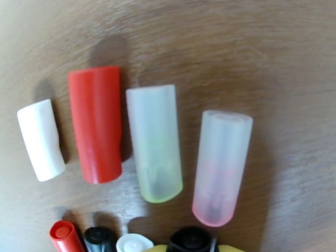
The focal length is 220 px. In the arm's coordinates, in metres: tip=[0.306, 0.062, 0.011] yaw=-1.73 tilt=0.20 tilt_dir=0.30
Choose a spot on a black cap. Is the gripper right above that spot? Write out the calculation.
Black cap: at (189, 249)
Where the gripper would land: (203, 248)
Error right in the picture ~ -0.005 m
Error up in the picture ~ 0.009 m
Picture right, in the arm's axes = (cos(yaw), sin(yaw)) = (cos(-1.73), sin(-1.73)) = (-0.159, -0.987)
Picture up, in the arm's axes = (-sin(yaw), cos(yaw)) = (0.987, -0.159)
Move = error right * picture right + error up * picture up = -0.005 * (-0.159, -0.987) + 0.009 * (0.987, -0.159) = (0.010, 0.004) m
Target = tip + move = (0.306, 0.062) + (0.010, 0.004) = (0.316, 0.066) m
Distance to move = sqrt(0.010**2 + 0.004**2) = 0.011 m
Lined up (within 0.02 m)? 0.011 < 0.02, so yes
